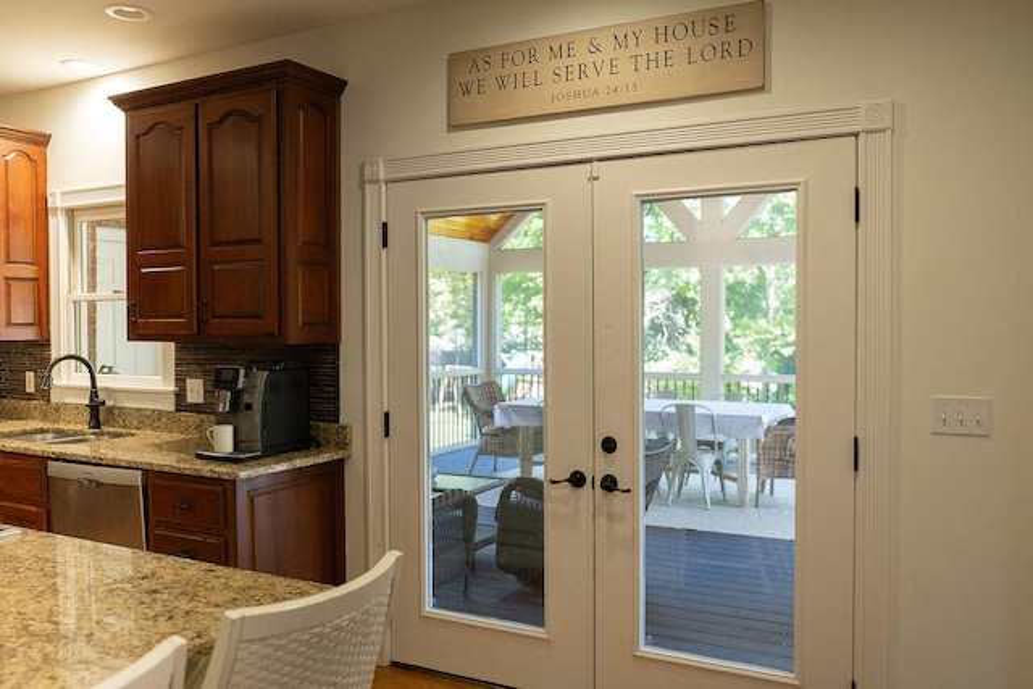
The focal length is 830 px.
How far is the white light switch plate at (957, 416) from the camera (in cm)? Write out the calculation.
Opposite edges: (931, 415), (991, 417)
Physical span ≈ 17.9 cm
Apparent span = √((991 - 931)² + (417 - 415)²) = 60 px
Distance = focal length · physical span / apparent span = 830 · 17.9 / 60 = 247.6 cm
